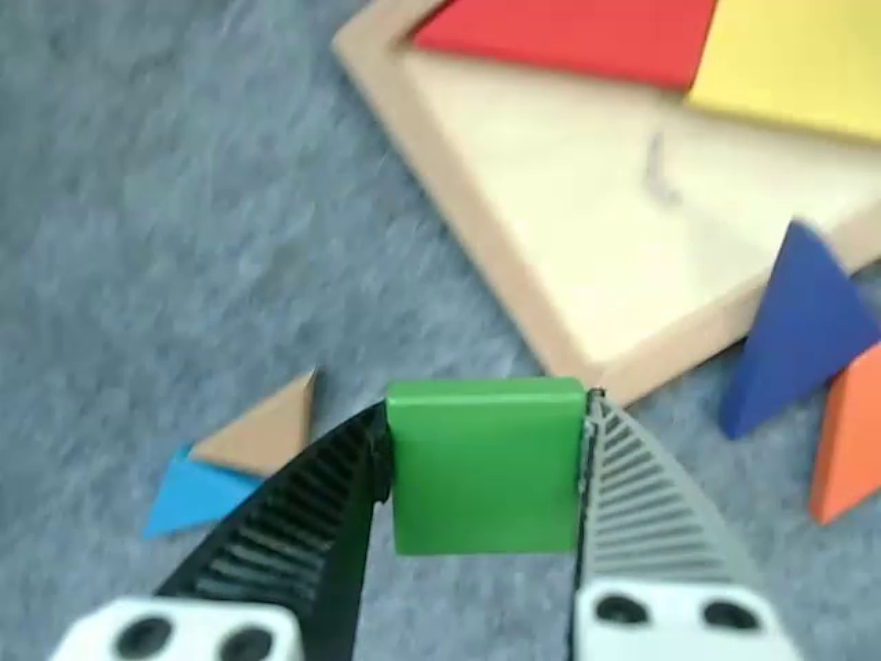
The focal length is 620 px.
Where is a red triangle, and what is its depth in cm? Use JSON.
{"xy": [635, 40], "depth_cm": 14.4}
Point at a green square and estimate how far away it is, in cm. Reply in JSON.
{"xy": [487, 450], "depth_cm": 12.1}
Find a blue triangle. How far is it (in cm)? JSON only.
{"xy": [812, 327], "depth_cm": 15.4}
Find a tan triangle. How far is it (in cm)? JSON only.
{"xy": [267, 437], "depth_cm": 18.4}
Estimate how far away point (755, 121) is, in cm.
15.2
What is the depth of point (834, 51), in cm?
14.1
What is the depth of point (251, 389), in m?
0.190
